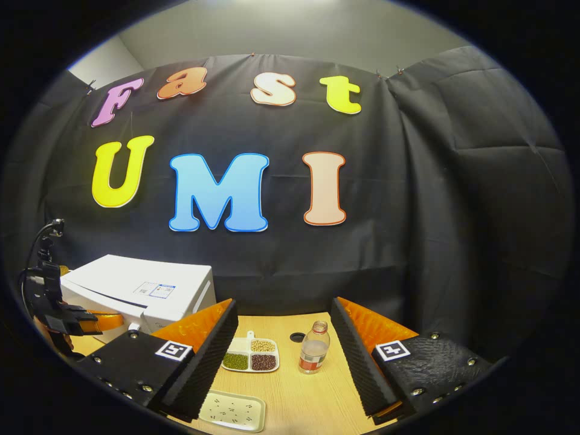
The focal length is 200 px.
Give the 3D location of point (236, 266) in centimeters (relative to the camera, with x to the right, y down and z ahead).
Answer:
(-17.8, 18.6, 60.6)

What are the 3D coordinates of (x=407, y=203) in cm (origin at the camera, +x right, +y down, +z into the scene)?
(48.4, -6.8, 68.7)

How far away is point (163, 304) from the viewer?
276 mm

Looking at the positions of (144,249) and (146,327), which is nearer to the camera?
(146,327)

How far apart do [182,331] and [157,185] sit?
64.9 centimetres

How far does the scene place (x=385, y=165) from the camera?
0.690 metres

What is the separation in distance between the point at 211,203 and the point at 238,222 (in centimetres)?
11.5

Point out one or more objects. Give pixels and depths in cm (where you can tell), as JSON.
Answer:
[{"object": "white speckled tray", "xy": [233, 411]}, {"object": "clear bottle", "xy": [313, 349]}, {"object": "microwave", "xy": [145, 287], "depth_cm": 31.7}]

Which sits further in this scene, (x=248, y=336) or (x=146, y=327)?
(x=248, y=336)

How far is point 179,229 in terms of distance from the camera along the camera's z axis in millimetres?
571

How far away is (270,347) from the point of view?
429mm

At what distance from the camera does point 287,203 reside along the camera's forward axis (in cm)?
63.8

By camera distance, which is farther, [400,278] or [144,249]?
[400,278]

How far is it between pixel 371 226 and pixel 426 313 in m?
0.489

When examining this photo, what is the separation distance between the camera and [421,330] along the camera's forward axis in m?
0.529

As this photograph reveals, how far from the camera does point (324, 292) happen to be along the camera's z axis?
2.130 feet

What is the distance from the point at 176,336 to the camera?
0.072 metres

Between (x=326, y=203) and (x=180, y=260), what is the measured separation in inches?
21.92
